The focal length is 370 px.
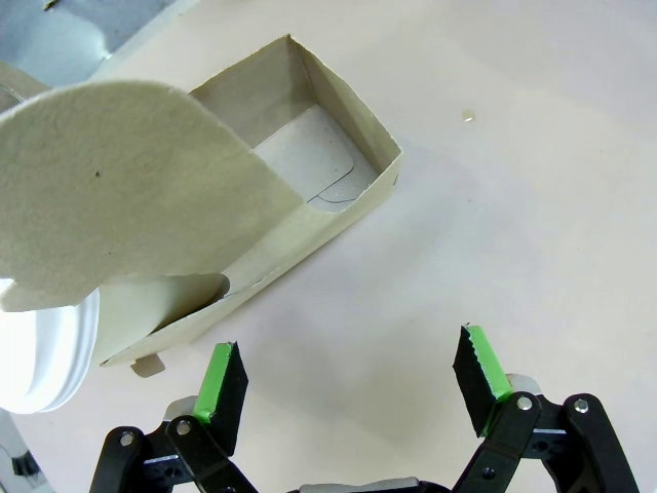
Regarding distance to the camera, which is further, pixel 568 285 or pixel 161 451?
pixel 568 285

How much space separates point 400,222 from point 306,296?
0.257ft

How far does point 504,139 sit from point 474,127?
0.074 ft

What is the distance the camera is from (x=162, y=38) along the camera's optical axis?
274 millimetres

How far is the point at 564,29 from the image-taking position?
0.225m

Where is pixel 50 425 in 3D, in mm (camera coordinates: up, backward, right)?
(-176, -272, -281)

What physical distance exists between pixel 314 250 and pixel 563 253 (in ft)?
0.560

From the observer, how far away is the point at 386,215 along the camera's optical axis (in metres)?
0.239

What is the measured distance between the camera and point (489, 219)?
0.753 ft

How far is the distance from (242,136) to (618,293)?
11.42 inches

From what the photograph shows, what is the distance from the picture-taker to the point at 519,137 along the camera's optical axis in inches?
9.00

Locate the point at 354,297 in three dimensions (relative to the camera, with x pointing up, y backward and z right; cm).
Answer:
(-2.9, -23.9, 1.7)

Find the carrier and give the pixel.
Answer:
(278, 252)

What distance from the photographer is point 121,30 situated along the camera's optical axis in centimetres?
28.5

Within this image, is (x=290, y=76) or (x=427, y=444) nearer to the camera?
(x=290, y=76)

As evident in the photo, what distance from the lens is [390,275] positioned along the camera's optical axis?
0.237 metres

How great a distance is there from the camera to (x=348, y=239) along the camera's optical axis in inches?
9.52

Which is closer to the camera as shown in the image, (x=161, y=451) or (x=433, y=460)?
(x=161, y=451)
